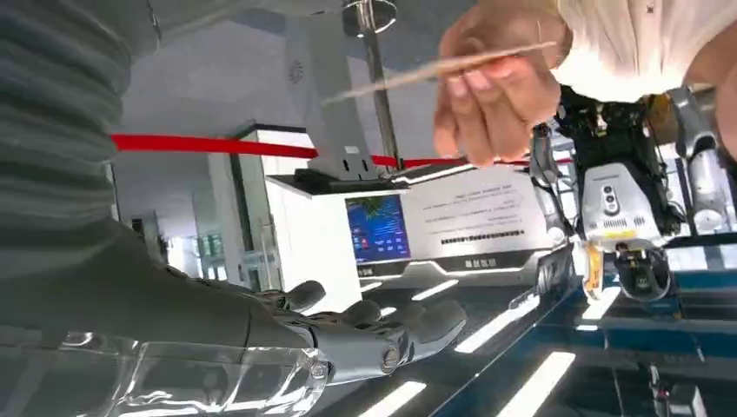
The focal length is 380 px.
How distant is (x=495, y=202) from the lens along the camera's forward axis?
7.013 m

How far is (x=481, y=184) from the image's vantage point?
705.0 cm

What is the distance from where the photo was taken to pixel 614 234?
1.613 metres

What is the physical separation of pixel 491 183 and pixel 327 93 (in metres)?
6.092

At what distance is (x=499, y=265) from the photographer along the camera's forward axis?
7.129 metres

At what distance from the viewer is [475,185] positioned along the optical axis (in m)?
7.084

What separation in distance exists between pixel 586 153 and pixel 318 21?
1290 millimetres

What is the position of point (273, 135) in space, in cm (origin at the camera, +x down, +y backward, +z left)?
(-72.4, -357.4, 90.7)

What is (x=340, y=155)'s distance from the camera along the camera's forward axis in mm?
1397

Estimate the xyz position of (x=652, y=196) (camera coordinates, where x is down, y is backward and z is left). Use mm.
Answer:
(-60, -1531, -1165)

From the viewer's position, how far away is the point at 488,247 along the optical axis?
715.5 centimetres

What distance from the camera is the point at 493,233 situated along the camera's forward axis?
7100 mm

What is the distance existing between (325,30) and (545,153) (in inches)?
47.45

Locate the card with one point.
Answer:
(434, 69)

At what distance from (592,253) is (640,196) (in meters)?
0.319
